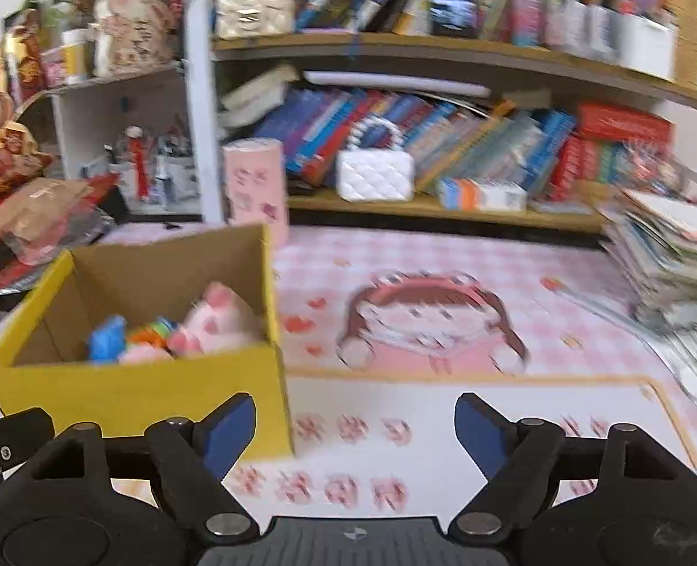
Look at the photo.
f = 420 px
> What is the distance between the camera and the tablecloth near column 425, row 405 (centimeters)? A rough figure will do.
38
